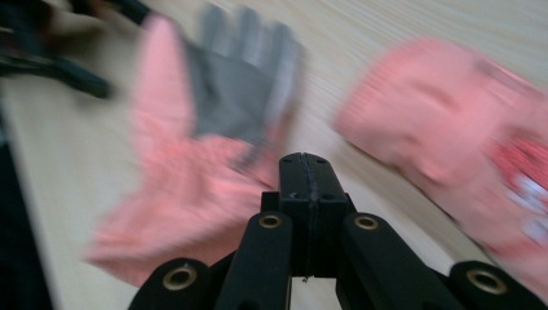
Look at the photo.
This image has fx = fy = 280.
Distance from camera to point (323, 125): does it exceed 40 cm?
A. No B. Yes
A. No

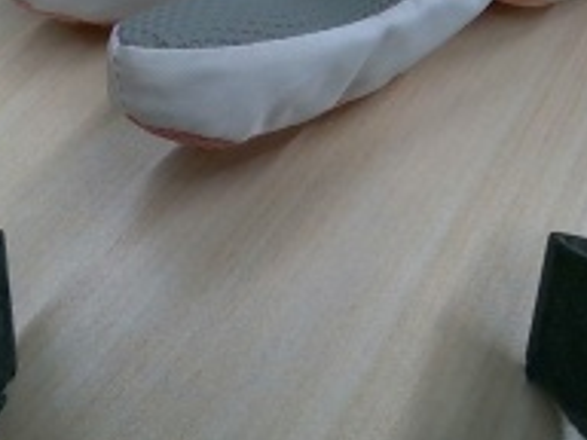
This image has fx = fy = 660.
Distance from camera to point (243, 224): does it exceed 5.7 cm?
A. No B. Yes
B. Yes

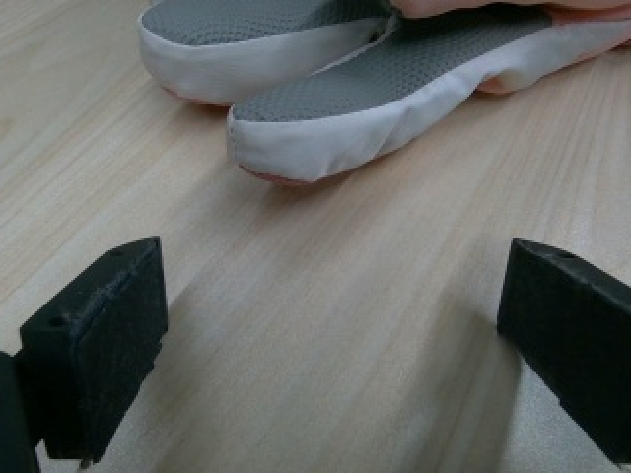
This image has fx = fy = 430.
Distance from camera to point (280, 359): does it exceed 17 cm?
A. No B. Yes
A. No

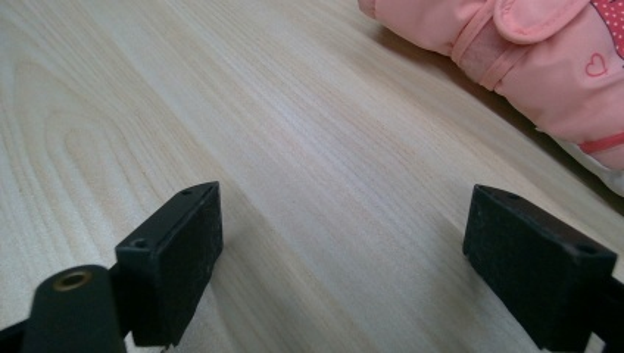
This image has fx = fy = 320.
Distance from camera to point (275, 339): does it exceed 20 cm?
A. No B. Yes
A. No

